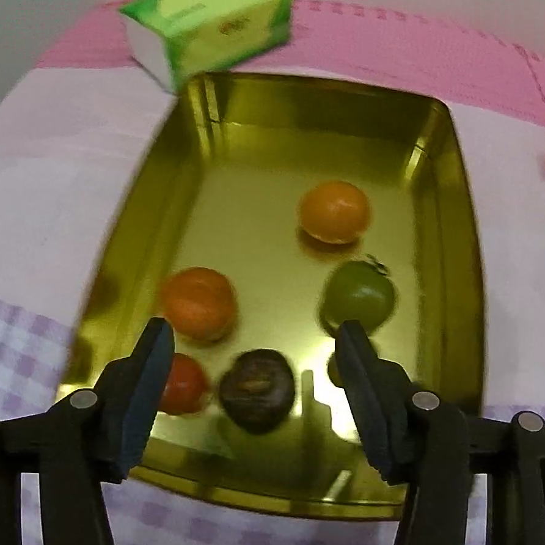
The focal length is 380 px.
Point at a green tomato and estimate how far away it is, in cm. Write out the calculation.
Position in the image: (360, 292)
Edge pixels: (322, 295), (395, 295)
Apparent size = 395 − 322 = 73 px
True size ≈ 3.5 cm
Depth = focal length × true size ÷ apparent size = 380 × 3.5 ÷ 73 = 18.2 cm
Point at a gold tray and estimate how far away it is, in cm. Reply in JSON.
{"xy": [245, 143], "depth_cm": 26.2}
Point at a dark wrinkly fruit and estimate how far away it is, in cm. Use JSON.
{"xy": [255, 391], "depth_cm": 15.2}
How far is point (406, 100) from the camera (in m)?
0.22
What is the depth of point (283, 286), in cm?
20.4
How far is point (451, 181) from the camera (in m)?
0.20
